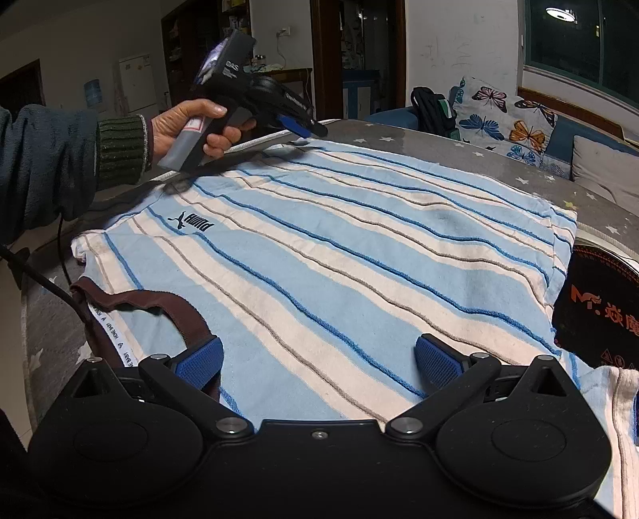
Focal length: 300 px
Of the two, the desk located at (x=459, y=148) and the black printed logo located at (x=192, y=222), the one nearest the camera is the black printed logo.
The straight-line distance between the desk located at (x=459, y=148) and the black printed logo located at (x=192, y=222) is 44.8 cm.
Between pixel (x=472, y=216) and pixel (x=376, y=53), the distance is 415.0 cm.
